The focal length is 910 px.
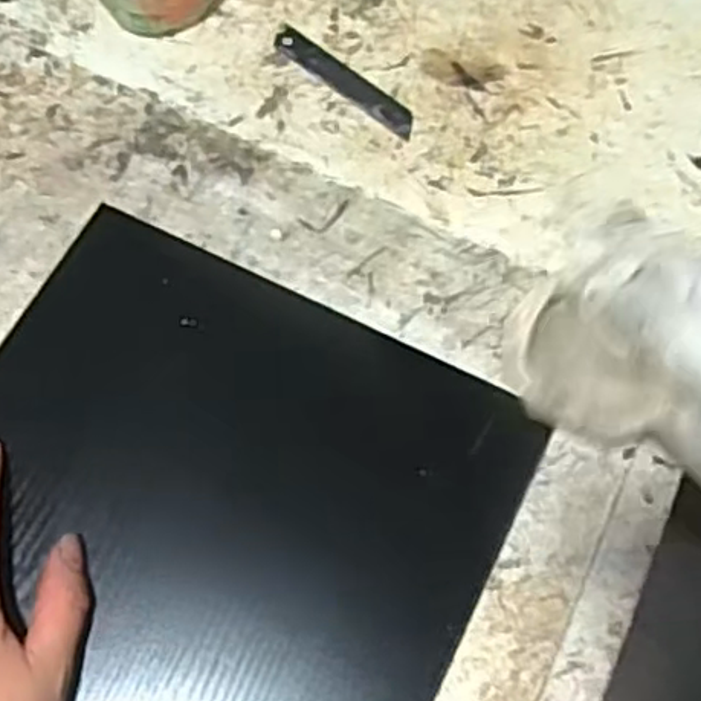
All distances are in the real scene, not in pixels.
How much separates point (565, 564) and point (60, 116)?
1.092ft

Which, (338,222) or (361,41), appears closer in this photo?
(338,222)

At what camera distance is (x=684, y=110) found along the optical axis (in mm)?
508

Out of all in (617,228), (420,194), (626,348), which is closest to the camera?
(626,348)

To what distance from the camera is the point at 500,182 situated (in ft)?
1.591

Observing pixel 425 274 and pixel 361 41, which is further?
pixel 361 41

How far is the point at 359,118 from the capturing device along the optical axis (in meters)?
0.496

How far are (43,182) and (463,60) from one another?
0.778ft

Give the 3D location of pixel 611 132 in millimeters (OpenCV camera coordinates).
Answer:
(141, -118, 501)

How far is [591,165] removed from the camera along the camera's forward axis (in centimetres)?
49.0

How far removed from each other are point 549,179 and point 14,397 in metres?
0.291

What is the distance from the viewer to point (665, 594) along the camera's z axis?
122.5cm

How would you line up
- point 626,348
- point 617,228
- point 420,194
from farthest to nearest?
point 420,194 → point 617,228 → point 626,348

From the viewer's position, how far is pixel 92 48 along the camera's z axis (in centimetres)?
51.1

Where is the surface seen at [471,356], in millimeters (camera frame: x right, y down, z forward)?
(56, 3, 427)

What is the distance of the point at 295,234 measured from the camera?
0.452m

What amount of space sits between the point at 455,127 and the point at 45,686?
33.9 cm

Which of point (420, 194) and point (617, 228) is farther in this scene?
point (420, 194)

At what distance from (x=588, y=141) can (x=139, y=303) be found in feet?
0.832

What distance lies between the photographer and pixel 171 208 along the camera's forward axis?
1.494 ft

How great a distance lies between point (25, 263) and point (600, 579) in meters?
0.305

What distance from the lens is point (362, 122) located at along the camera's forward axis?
49.6 centimetres

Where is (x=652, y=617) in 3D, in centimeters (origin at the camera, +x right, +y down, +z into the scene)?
(40.5, 35.8, 122.0)
